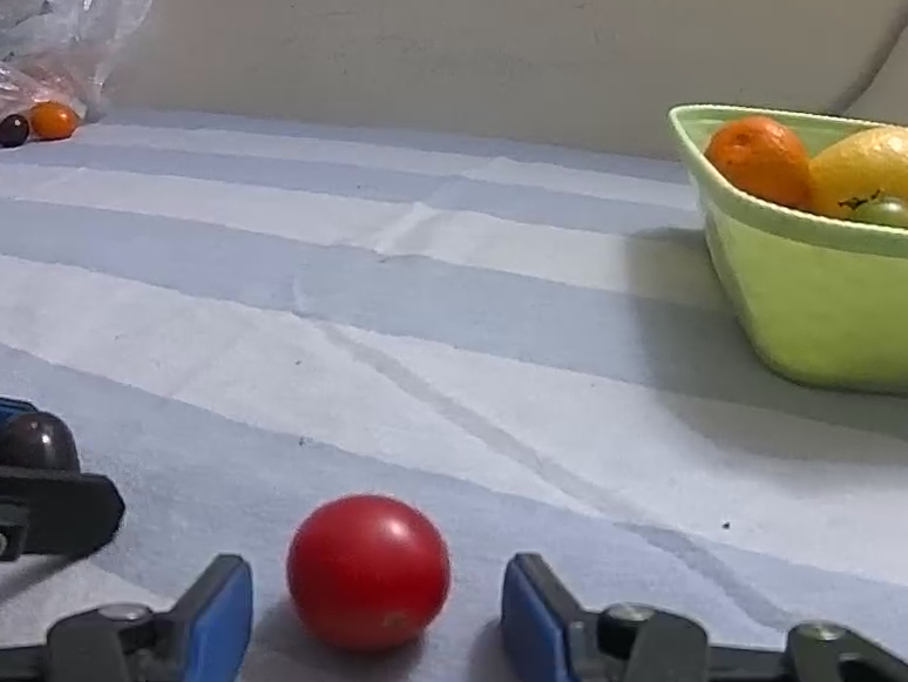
As the image shows it, is the red fruit located at (368, 572) left or right of the orange fruit located at (55, 120)?
=> Right
Camera directions only: what left/right, up/down and forward/back move takes the dark fruit located at (34, 443) to the red fruit located at (368, 572)?
=> Right 7.5 cm, down 1.5 cm and back 5.1 cm
Does the red fruit located at (368, 572) measure under 1 cm across? Answer yes or no.
=> No
quick one: in the image, would the dark fruit located at (34, 443) go down or up to get to the orange fruit located at (55, 120)?
=> Up
